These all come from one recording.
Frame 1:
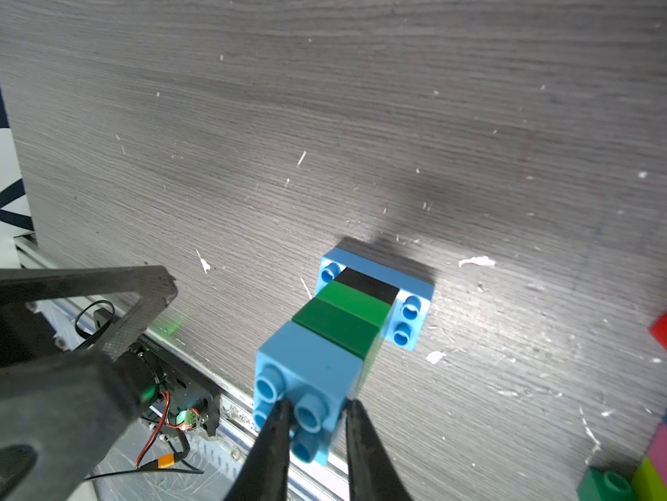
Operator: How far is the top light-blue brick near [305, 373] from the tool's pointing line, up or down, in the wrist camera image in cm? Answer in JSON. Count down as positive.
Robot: {"down_cm": -1.5}
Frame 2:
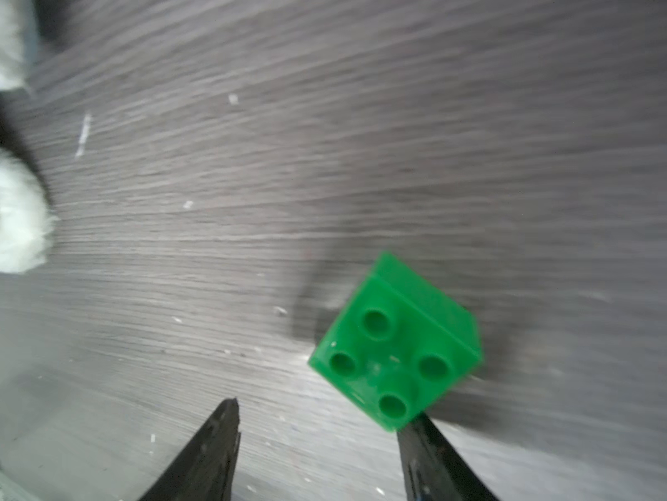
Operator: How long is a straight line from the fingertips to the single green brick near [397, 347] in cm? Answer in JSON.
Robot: {"estimate_cm": 4.1}
